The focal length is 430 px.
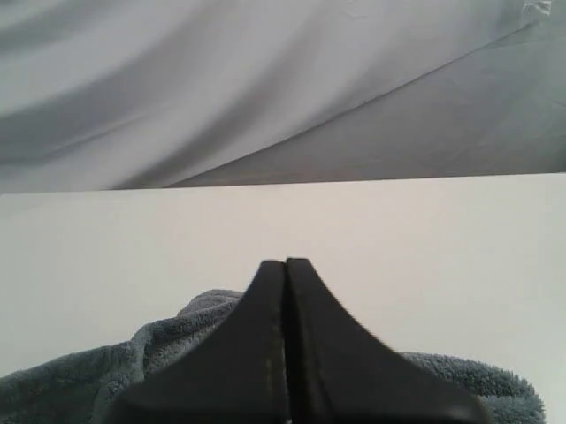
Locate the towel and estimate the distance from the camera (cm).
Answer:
(169,345), 33.7 cm

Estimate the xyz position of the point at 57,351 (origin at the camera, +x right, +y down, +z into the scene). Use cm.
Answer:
(-20.0, 14.1, 39.2)

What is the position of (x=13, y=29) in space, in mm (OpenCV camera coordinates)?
(-611, -372, 1003)

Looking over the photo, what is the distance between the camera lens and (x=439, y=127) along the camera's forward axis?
1094mm

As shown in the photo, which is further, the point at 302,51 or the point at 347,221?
the point at 302,51

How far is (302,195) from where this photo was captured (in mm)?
658

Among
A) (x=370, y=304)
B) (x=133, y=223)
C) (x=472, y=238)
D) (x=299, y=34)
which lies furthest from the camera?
(x=299, y=34)

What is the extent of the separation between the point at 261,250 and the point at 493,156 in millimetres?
841

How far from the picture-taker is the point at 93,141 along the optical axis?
1.118 m

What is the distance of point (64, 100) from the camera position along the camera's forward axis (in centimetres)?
107.2

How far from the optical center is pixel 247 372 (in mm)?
65

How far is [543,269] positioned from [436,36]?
0.699 meters

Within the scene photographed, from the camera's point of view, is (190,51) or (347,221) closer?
(347,221)

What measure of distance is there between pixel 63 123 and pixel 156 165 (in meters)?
0.244

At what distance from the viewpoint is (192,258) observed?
51.8 centimetres

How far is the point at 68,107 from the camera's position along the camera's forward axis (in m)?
1.080

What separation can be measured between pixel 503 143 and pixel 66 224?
3.303ft

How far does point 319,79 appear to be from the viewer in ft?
3.410
